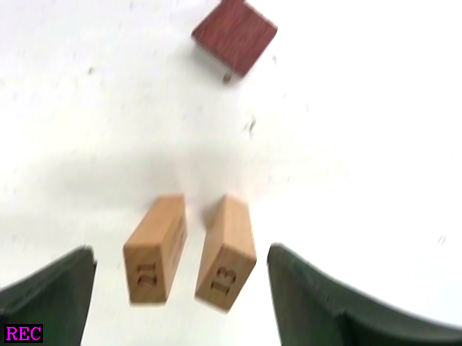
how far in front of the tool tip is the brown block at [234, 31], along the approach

around 9cm

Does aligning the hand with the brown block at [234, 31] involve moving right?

yes

